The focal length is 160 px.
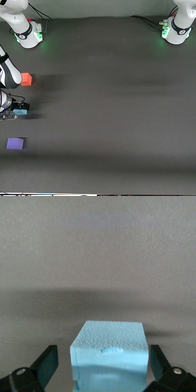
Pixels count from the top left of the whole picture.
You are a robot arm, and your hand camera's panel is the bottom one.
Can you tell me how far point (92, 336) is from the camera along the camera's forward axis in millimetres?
133

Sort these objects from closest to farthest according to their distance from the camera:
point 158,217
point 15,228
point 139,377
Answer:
point 139,377, point 158,217, point 15,228

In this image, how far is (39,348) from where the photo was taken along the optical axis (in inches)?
7.31

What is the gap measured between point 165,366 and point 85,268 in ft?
0.368

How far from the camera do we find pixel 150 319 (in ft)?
0.533

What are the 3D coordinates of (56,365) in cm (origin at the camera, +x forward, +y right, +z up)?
(15.1, -3.9, -6.7)

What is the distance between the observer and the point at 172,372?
0.324 feet

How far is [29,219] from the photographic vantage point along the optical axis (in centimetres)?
16.1

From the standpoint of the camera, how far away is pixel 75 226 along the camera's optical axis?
156mm

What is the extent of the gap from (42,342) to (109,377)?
0.099m

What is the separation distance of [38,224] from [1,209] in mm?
38

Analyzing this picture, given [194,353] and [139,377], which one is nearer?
[139,377]

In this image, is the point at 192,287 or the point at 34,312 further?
the point at 34,312

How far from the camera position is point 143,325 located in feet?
0.541

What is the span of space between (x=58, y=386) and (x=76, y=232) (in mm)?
176

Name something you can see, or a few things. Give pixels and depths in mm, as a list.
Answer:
- blue block (109,339): 128 mm

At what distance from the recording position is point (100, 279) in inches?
6.38

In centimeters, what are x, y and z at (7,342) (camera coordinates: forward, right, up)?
(18.9, -10.3, -5.5)
